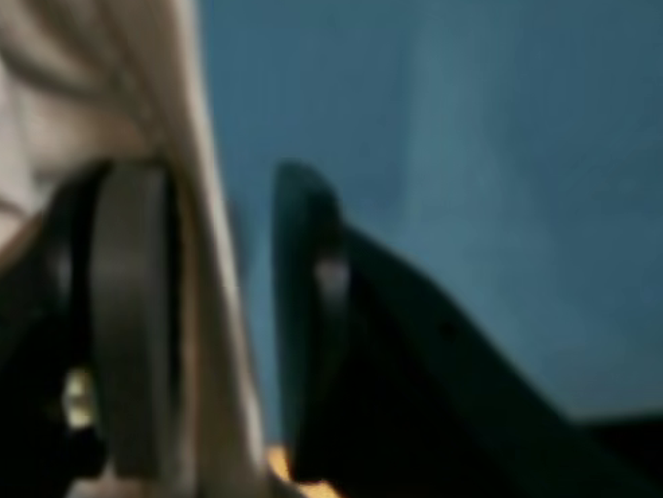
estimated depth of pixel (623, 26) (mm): 124
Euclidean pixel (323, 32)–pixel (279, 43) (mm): 7
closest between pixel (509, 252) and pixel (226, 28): pixel (226, 28)
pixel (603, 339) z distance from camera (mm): 144
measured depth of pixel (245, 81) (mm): 110
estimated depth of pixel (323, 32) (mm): 116
